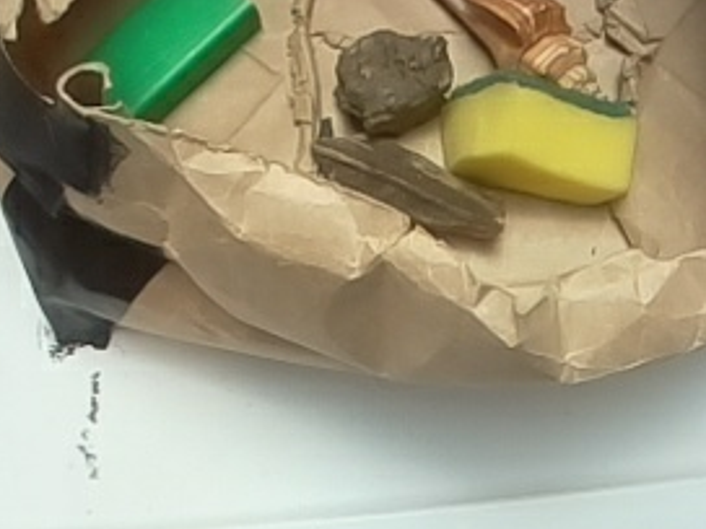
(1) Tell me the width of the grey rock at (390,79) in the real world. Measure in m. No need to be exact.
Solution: 0.04m
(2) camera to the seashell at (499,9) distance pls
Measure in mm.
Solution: It's roughly 274mm from the lens.
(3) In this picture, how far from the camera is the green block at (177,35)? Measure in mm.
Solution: Roughly 284mm from the viewpoint.
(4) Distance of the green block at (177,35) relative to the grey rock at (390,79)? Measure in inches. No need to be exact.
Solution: Looks like 3in.
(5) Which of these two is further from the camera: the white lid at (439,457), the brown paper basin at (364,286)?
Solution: The more distant is the white lid.
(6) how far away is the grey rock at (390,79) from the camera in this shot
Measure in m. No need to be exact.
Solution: I'd estimate 0.28m.
